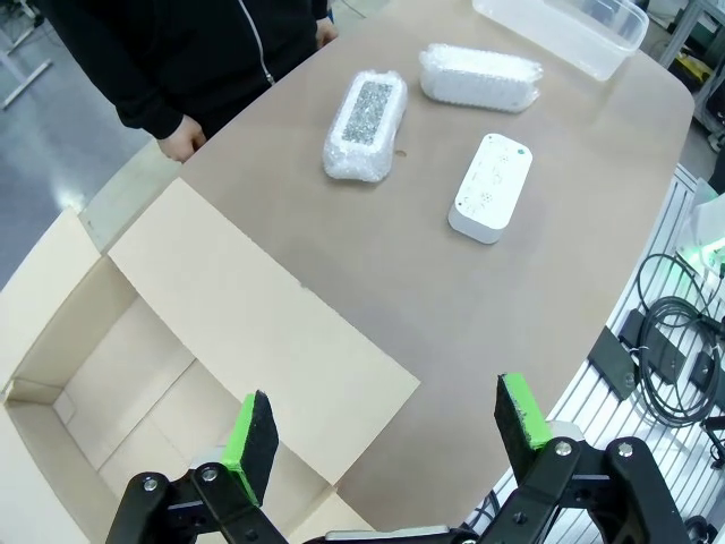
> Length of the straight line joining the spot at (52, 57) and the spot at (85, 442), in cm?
281.6
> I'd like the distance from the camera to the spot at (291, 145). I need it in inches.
21.9
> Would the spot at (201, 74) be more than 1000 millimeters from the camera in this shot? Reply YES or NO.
NO
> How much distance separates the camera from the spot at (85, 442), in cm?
43.2
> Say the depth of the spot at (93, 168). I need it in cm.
157.6
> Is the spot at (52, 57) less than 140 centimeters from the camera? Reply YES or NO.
NO
